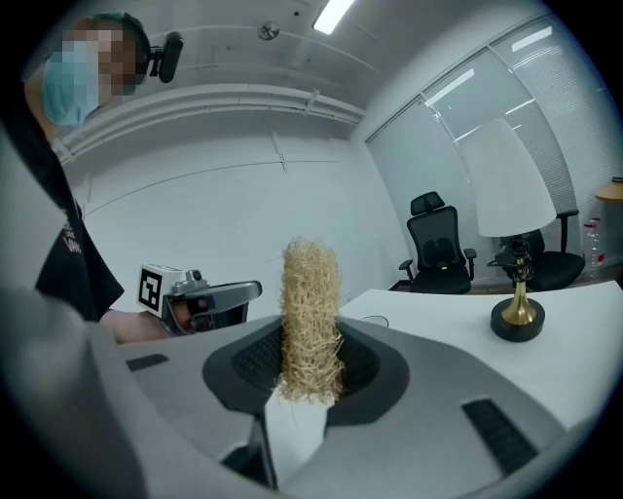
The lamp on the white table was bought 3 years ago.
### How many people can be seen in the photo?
One person.

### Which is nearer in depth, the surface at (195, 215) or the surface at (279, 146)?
surface at (195, 215)

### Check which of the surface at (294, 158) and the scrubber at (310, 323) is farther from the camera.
surface at (294, 158)

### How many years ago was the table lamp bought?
It was bought 3 years ago.

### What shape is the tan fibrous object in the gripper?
It is roughly a tall cylinder.

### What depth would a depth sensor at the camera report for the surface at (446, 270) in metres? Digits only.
1.11

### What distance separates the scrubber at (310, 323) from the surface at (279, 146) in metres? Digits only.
2.12

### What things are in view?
There is a tan fibrous object between gripper jaws, a masked person holding a device, a table lamp, black office chairs, a white table and some plastic bottles.

